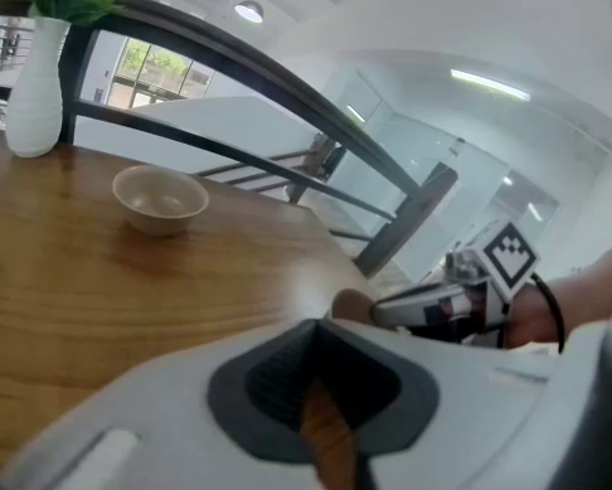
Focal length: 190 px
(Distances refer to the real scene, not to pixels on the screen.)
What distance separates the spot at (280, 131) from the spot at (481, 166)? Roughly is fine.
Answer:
Estimated: 3.0m.
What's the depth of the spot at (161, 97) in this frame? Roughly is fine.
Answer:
Looks like 4.4m.
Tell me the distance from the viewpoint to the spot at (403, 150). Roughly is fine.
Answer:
It's about 3.1m away.
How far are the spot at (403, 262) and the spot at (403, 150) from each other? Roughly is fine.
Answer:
About 2.1m.
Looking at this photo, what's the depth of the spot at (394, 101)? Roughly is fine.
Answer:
About 3.0m.
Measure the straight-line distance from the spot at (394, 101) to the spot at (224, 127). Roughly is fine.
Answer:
About 3.4m.
